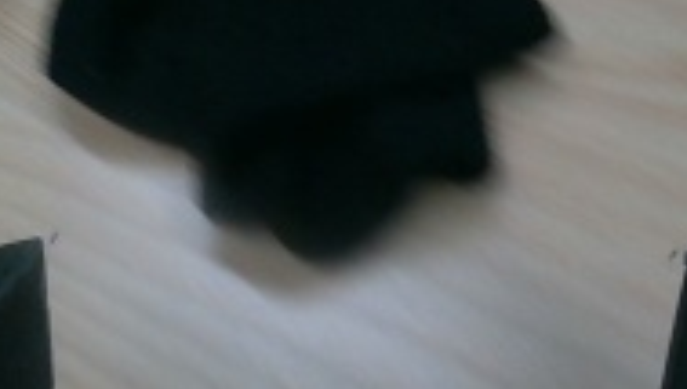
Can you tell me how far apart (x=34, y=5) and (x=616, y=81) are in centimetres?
15.5

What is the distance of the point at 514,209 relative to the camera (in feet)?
0.574

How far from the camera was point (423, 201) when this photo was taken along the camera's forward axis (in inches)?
6.95

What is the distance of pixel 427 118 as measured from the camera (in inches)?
6.86

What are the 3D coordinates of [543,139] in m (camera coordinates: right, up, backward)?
(0.045, 0.012, -0.186)

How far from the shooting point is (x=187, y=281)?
6.53 inches

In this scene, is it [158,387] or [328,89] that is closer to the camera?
[158,387]

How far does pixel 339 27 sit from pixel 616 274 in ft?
0.263

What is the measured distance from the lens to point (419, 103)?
6.92 inches

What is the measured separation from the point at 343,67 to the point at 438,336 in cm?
6.2

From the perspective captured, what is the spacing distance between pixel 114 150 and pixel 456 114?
8.0cm

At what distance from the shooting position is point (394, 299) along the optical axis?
16.2 cm

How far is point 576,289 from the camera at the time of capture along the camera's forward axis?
163 mm

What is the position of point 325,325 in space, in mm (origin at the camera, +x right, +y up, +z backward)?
(-4, -27, -159)

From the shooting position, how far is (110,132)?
19.1cm

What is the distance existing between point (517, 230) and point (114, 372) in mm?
89

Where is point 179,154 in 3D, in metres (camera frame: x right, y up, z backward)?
(-0.039, 0.009, -0.186)

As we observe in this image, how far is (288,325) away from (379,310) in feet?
0.061

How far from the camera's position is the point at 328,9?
0.610ft
